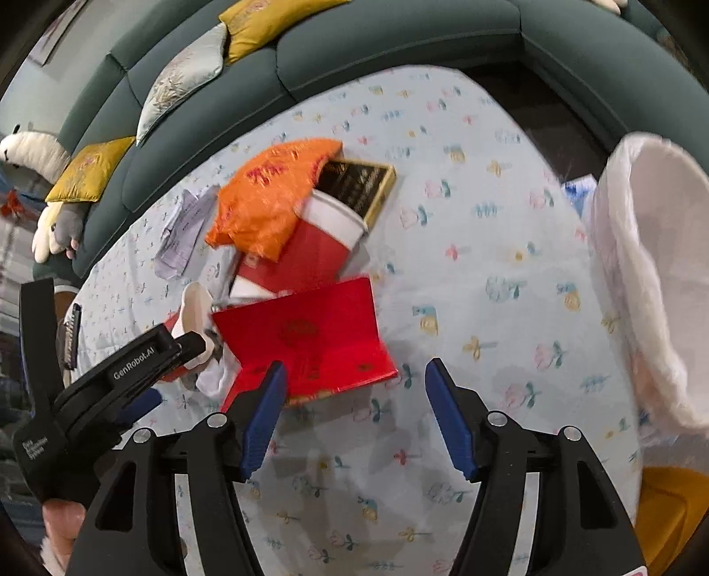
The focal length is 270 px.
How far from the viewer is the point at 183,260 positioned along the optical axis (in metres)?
0.261

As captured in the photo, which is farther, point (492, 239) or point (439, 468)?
point (492, 239)

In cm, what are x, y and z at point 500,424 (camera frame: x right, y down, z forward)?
(4.4, 3.8, 6.8)

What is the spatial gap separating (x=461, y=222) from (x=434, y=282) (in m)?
0.047

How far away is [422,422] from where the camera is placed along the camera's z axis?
0.150 metres

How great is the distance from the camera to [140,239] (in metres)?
0.342

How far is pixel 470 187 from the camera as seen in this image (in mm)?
176

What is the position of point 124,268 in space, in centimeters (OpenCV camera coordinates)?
(-39.0, -4.9, 33.6)

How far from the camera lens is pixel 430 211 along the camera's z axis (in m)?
0.182

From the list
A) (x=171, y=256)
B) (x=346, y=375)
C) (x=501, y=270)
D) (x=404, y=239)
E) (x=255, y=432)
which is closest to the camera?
(x=255, y=432)

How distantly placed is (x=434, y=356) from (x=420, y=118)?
0.206 m

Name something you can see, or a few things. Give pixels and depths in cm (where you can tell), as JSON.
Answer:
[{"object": "green sofa", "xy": [399, 49]}, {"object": "red folded card", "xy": [319, 337], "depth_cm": 15.2}, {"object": "white-lined bin", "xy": [652, 266]}]

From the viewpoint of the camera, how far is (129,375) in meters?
0.098

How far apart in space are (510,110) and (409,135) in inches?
31.43

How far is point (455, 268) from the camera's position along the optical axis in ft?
0.547

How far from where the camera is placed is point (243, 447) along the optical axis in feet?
0.218

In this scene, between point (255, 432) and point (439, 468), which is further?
point (439, 468)

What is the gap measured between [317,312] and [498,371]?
4.37 inches
